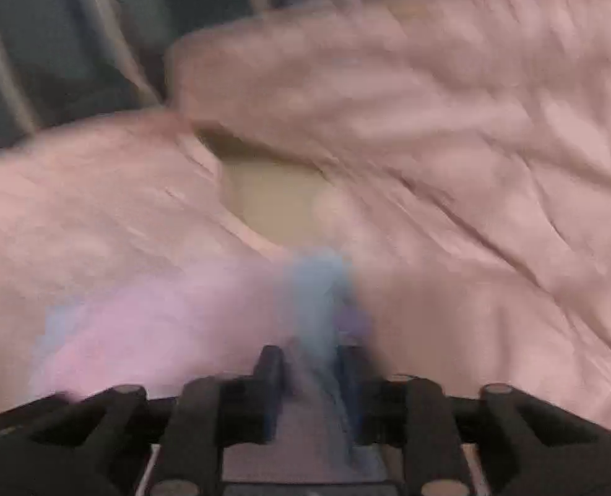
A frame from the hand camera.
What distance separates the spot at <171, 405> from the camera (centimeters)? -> 8.4 cm
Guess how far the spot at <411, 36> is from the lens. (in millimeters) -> 174 mm
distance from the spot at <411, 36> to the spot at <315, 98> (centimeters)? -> 6.2 cm
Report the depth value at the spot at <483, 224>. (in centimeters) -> 20.8 cm
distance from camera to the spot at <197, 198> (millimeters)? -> 312 mm
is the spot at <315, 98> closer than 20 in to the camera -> yes
